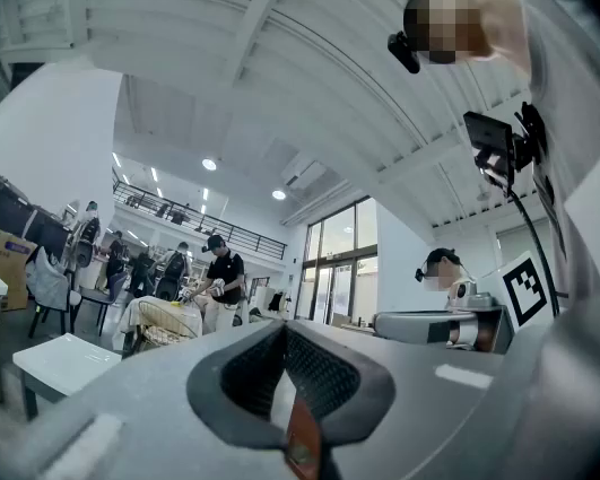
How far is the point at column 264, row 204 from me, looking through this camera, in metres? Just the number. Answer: 7.3
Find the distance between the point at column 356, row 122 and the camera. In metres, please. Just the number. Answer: 1.4
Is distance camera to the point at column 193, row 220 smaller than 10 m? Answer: Yep.
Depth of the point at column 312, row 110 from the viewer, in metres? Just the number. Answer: 1.3
